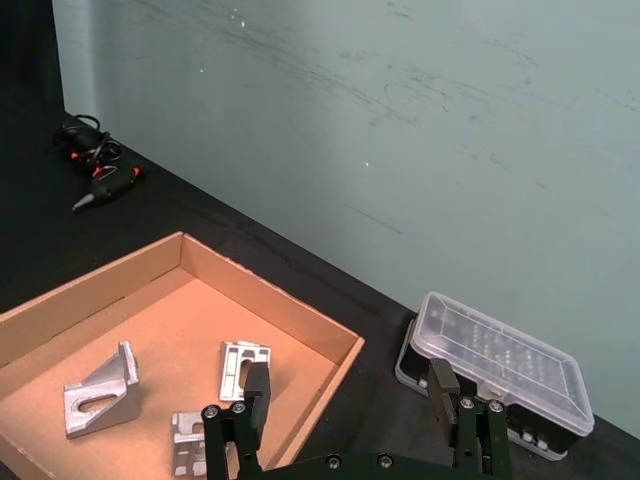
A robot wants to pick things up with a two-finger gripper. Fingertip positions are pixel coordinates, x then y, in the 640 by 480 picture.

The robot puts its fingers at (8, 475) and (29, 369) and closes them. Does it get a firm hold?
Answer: No

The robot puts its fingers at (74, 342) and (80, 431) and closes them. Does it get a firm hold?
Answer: No

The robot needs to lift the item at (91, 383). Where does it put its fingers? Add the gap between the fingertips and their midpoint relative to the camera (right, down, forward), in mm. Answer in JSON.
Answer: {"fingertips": [[109, 354], [109, 445]], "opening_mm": 67, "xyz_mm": [-134, 99, 250]}

